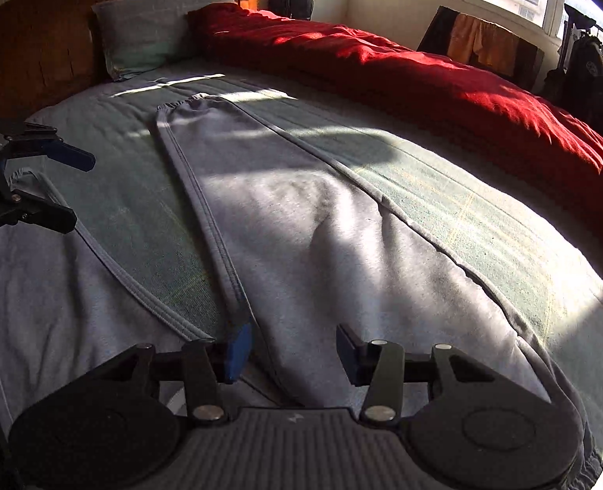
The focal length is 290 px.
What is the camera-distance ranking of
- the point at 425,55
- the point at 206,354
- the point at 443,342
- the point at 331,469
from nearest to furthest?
the point at 331,469 < the point at 206,354 < the point at 443,342 < the point at 425,55

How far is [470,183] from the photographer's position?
425mm

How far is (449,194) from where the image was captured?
0.392 metres

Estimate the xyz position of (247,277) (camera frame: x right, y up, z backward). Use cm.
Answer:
(-4.8, -2.9, -25.8)

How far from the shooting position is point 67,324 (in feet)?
0.682

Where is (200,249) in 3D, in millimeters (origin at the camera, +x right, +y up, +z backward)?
(-103, -4, -286)

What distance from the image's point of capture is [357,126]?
0.522 meters

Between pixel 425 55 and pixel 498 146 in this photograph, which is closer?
pixel 498 146

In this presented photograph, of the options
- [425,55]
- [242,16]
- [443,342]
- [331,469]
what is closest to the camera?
[331,469]

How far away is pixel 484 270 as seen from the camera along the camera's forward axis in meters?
0.296

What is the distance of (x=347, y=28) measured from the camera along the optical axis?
2.792ft

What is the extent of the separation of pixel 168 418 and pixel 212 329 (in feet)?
0.617

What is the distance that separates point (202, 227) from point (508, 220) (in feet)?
1.415

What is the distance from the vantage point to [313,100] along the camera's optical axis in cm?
61.1

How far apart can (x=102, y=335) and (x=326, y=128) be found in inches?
18.62

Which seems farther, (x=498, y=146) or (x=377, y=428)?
(x=498, y=146)

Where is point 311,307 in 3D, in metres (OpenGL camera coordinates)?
(0.008, -0.050, -0.231)

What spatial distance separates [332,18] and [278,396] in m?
2.577

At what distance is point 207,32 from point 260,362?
117.0cm

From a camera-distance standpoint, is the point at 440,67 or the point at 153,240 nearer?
the point at 153,240

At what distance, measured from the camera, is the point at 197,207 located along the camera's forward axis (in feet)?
1.057

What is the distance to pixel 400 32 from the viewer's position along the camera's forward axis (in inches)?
68.12

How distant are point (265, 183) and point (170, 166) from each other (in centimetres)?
15.3
